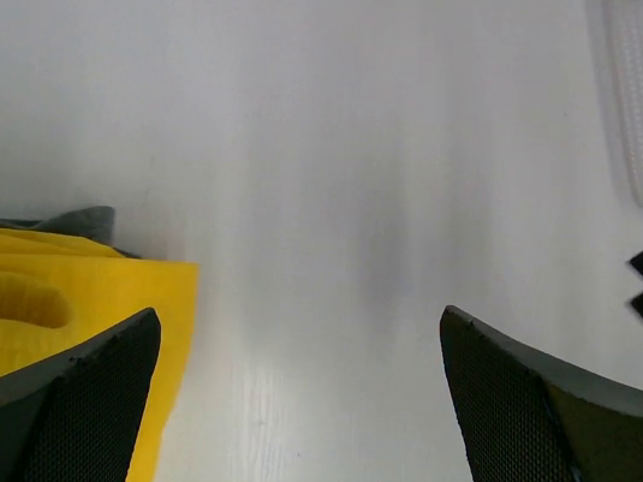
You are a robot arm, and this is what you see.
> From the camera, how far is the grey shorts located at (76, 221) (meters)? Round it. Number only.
0.29
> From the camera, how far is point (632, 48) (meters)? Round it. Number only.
0.71
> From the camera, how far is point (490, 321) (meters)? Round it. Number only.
0.48
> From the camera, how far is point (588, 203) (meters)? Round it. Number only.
0.60
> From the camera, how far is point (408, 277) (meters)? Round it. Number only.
0.44
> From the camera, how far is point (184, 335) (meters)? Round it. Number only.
0.30
